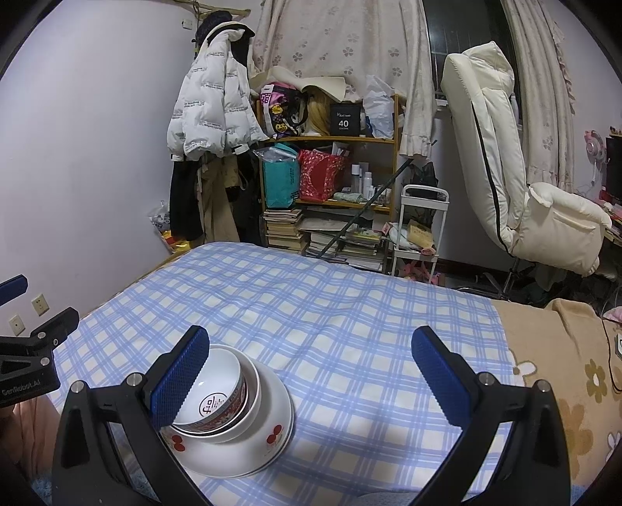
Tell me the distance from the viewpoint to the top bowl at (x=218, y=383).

Approximately 24.0 centimeters

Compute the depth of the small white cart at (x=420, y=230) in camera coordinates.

Approximately 95.5 centimeters

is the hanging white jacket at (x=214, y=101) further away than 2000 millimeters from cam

No

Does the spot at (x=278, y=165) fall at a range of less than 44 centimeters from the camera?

No

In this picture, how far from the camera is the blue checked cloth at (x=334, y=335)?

Approximately 39.1 centimeters

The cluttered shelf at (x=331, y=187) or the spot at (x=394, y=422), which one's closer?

The spot at (x=394, y=422)

